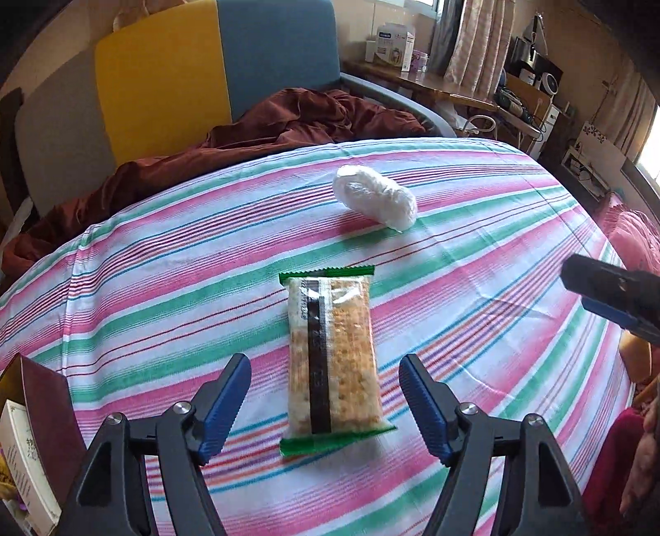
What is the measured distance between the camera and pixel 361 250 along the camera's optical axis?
20.1 cm

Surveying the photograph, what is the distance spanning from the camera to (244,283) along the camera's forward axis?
17.7 cm

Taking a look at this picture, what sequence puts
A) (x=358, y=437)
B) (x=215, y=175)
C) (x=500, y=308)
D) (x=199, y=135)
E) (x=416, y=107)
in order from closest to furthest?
(x=358, y=437) → (x=500, y=308) → (x=215, y=175) → (x=416, y=107) → (x=199, y=135)

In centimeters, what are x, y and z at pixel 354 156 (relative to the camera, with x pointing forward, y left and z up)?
(28.6, -3.8, 16.3)

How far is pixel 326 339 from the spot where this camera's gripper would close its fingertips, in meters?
0.009

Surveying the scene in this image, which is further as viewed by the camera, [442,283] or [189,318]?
[442,283]

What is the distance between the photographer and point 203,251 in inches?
7.51

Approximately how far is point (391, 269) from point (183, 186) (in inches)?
9.39

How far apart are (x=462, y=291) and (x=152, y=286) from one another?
250 millimetres

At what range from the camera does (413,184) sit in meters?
0.26

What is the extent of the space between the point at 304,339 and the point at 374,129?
50.5 cm

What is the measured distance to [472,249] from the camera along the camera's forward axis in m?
0.21

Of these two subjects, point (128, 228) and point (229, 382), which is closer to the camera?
point (229, 382)

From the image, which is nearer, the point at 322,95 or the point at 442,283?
the point at 442,283

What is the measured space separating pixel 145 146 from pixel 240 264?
67.1 cm

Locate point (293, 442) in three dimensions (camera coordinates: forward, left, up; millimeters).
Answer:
(117, 17, -83)

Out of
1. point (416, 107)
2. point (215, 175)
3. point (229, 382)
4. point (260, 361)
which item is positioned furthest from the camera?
point (416, 107)

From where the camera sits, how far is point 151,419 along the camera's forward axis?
0.215 feet

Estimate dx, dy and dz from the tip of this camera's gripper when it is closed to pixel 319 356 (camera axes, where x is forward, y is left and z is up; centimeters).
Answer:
(0.1, 0.3, -0.2)

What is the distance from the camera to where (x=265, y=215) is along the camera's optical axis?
0.710 feet

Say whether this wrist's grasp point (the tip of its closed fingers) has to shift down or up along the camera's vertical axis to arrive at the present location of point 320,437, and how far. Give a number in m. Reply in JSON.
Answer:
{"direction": "down", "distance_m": 0.043}

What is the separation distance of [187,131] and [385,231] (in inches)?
27.04

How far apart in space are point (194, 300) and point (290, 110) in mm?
396

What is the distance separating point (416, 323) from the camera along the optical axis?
0.17m

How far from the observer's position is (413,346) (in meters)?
0.16

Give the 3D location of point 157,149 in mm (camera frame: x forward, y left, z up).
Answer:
(537, 481, 396)

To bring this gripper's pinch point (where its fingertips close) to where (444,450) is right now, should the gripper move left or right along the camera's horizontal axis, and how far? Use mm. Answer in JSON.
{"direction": "right", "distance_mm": 38}
